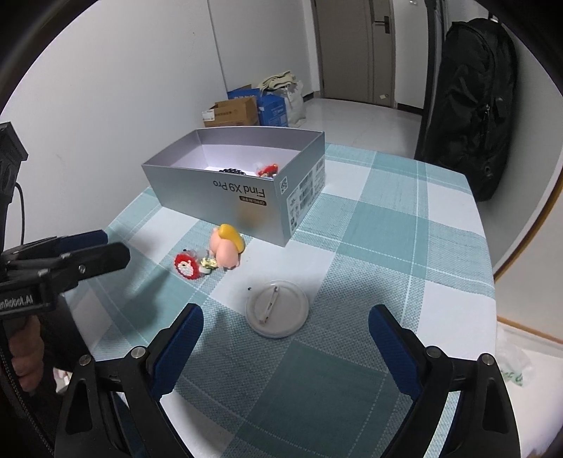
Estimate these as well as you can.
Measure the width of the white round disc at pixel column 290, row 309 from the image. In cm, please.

4 cm

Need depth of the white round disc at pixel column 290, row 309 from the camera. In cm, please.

14 cm

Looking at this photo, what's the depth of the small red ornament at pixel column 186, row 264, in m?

0.15 m

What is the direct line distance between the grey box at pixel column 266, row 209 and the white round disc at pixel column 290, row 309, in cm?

7 cm

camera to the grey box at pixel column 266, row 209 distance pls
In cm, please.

15 cm

